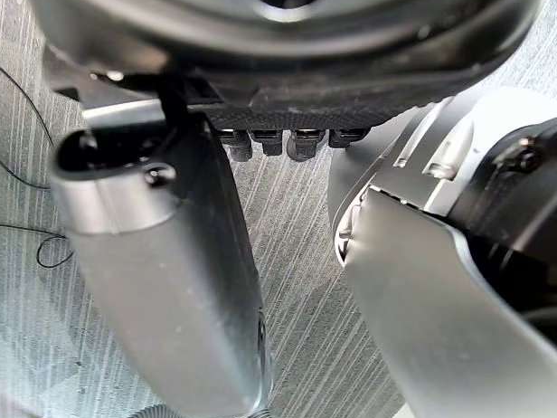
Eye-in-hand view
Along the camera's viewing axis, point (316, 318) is 0.799 meters out.
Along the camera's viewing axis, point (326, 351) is 0.838 meters out.
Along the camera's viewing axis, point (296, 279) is 0.759 meters out.
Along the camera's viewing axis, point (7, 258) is 0.823 meters out.
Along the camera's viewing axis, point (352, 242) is 0.138 meters out.
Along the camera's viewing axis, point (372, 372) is 0.837 meters out.
